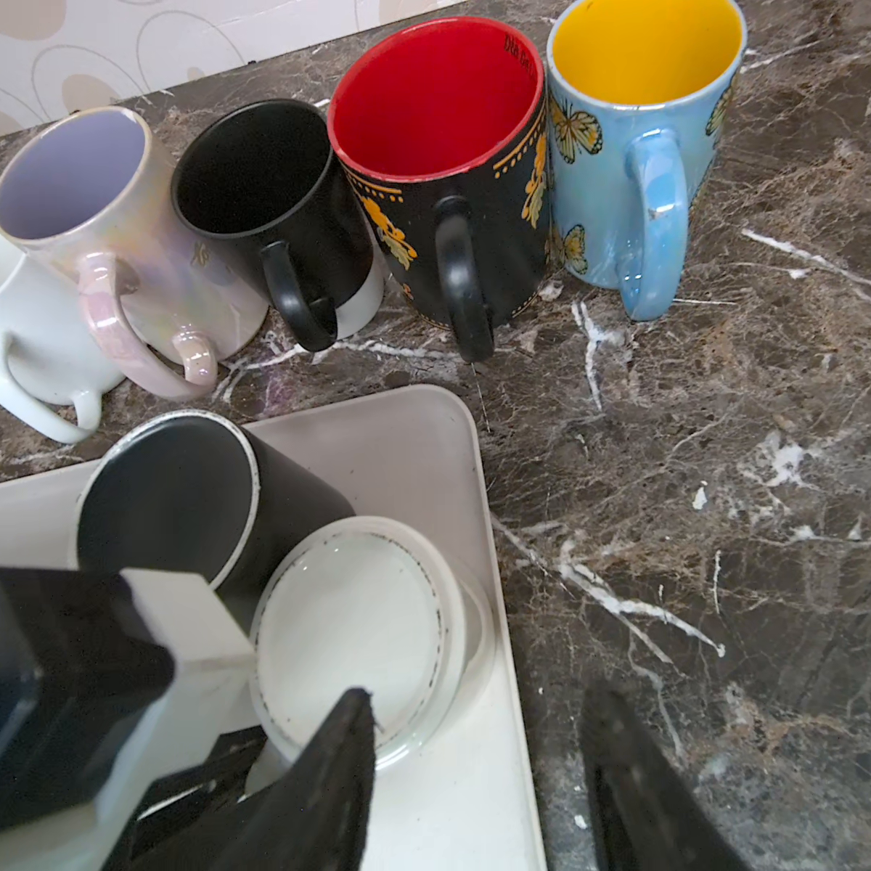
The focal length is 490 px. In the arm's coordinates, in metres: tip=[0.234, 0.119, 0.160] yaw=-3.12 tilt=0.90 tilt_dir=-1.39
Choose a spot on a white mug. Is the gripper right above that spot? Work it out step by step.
White mug: at (9, 316)
Where the gripper would land: (537, 679)
Offset right in the picture ≈ -0.275 m
Offset up in the picture ≈ 0.174 m
Picture right, in the arm's axes = (cos(yaw), sin(yaw)) = (cos(-3.12), sin(-3.12)) = (-1.000, -0.022)
Picture up, in the arm's axes = (-sin(yaw), cos(yaw)) = (0.022, -1.000)
Move = offset right * picture right + offset up * picture up = -0.275 * (-1.000, -0.022) + 0.174 * (0.022, -1.000) = (0.279, -0.168) m
New position = tip + move = (0.234, 0.119) + (0.279, -0.168) = (0.513, -0.049) m
Distance to move = sqrt(0.279^2 + (-0.168)^2) = 0.326 m
Lined up (within 0.02 m)? 0.326 >= 0.02, so no
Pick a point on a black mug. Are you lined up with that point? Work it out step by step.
Black mug: at (260, 191)
Where the gripper would land: (537, 679)
Offset right in the picture ≈ -0.145 m
Offset up in the picture ≈ 0.247 m
Picture right, in the arm's axes = (cos(yaw), sin(yaw)) = (cos(-3.12), sin(-3.12)) = (-1.000, -0.022)
Picture up, in the arm's axes = (-sin(yaw), cos(yaw)) = (0.022, -1.000)
Move = offset right * picture right + offset up * picture up = -0.145 * (-1.000, -0.022) + 0.247 * (0.022, -1.000) = (0.150, -0.244) m
New position = tip + move = (0.234, 0.119) + (0.150, -0.244) = (0.384, -0.125) m
Distance to move = sqrt(0.150^2 + (-0.244)^2) = 0.286 m
Lined up (within 0.02 m)? 0.286 >= 0.02, so no
